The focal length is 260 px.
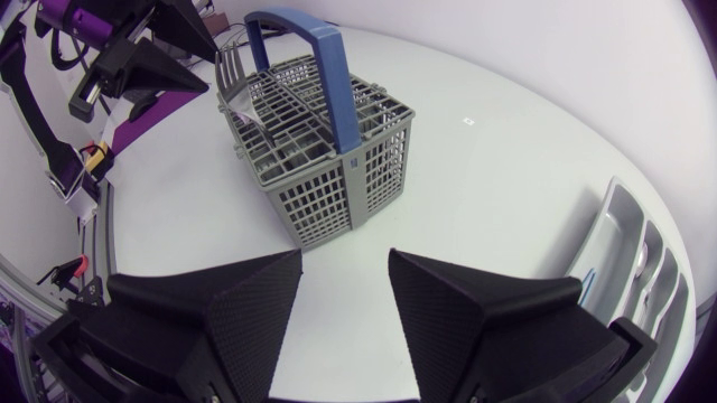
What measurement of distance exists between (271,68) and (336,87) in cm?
21.4

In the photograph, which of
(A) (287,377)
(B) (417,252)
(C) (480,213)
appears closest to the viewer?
(A) (287,377)

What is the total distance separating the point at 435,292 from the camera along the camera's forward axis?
74 millimetres

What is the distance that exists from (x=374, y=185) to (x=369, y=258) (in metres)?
0.077

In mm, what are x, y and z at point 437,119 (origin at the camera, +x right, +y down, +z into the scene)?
(151, -117, 401)

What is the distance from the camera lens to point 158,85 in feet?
0.451

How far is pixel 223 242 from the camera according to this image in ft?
0.942

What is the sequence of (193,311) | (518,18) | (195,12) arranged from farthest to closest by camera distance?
(518,18), (195,12), (193,311)

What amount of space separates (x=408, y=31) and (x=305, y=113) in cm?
63.5

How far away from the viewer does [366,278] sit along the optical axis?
0.808 ft

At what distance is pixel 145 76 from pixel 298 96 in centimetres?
15.6

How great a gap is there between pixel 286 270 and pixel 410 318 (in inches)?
2.26

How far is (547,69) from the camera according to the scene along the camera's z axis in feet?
1.332

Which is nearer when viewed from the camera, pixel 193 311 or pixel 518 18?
pixel 193 311

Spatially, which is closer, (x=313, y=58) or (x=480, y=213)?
(x=480, y=213)

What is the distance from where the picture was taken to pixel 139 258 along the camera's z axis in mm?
277

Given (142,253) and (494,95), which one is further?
(494,95)

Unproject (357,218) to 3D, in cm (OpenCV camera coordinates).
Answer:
(1.0, 3.2, 26.5)

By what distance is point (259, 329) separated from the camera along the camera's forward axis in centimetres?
7.5

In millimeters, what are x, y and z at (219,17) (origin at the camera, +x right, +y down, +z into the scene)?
(-1131, -1502, 1644)

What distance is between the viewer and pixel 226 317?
5.4 cm

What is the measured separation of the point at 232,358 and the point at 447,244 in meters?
0.249

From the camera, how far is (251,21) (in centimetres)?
24.4
